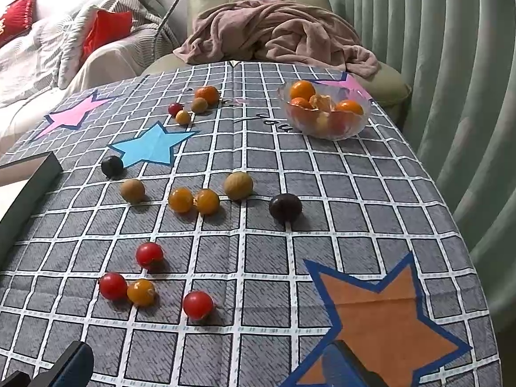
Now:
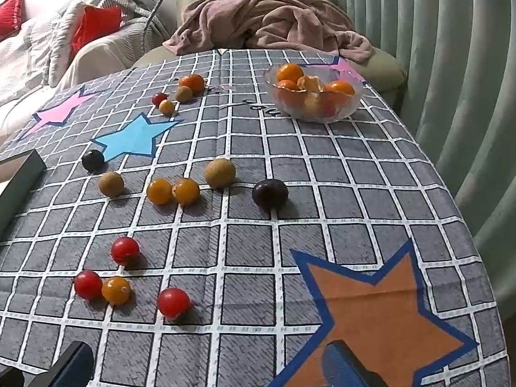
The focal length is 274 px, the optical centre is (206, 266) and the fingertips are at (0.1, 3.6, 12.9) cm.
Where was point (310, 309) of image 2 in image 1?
[321, 313]
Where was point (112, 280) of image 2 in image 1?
[138, 282]
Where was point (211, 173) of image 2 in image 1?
[231, 186]
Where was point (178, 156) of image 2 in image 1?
[196, 166]
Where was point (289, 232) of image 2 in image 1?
[302, 243]
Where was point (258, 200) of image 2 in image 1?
[274, 212]
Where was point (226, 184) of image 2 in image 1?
[244, 196]
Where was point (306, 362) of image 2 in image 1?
[318, 360]
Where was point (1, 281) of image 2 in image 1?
[19, 279]
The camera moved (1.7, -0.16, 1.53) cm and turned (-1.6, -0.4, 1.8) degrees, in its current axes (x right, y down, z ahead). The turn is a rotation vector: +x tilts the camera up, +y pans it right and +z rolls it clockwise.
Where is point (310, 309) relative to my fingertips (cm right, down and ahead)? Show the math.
In image 1: (321, 313)
Lens distortion: too large to triangulate
Estimated depth ≈ 16.2 cm
Right of the camera ≈ 6.5 cm
Down from the camera ≈ 2.7 cm
From the fingertips = (right, down, depth) - fingertips = (6.5, 2.7, 16.2) - (0.1, 3.6, 12.9) = (6.4, -0.9, 3.3) cm
If I closed now, would that point be between the fingertips? no
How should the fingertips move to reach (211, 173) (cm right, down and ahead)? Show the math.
In image 1: (231, 186)
Lens distortion: small
With the camera's turn undone = (231, 186) rotated by (1.6, 0.4, -1.8) degrees = (230, 177)
Shift in x = 230 - 211 = 19 px
Pixels from centre = 230 - 206 = 24 px
Depth = (focal length × move right - pixels from centre × move ahead) / shift = (274 × 1.7 - 24 × 1.53) / 19 = (465.8 - 36.72) / 19 = 429.08 / 19 = 22.6 cm
Right of the camera ≈ 0.4 cm
Down from the camera ≈ -8.0 cm
From the fingertips = (right, down, depth) - fingertips = (0.4, -8.0, 22.6) - (0.1, 3.6, 12.9) = (0.3, -11.6, 9.7) cm
If I closed now, would that point be between the fingertips? no
